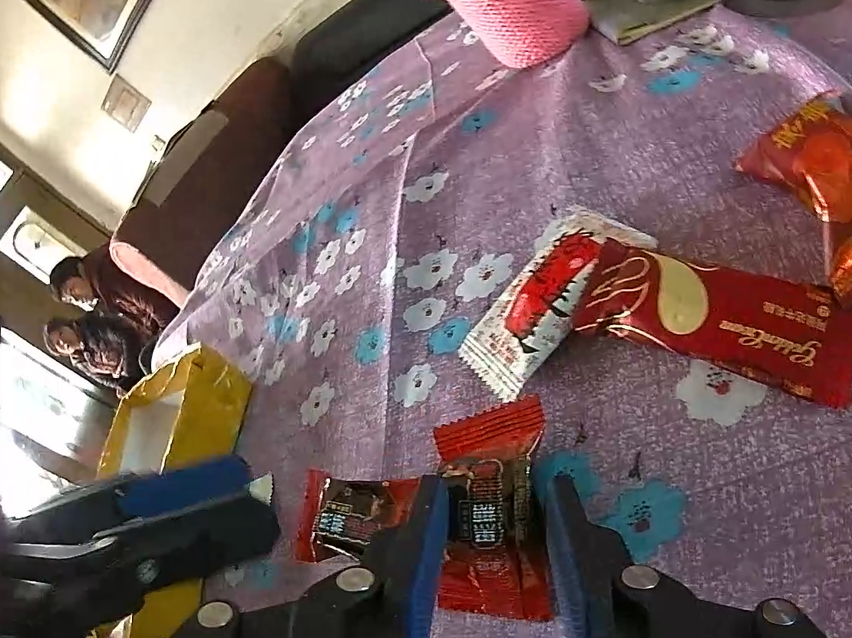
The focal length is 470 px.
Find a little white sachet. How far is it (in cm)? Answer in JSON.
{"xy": [525, 323], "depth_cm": 15.2}
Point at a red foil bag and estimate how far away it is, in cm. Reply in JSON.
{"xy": [781, 333], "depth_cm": 10.3}
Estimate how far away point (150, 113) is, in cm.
166.1
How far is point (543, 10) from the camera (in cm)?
23.6
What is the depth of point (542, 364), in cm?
15.3
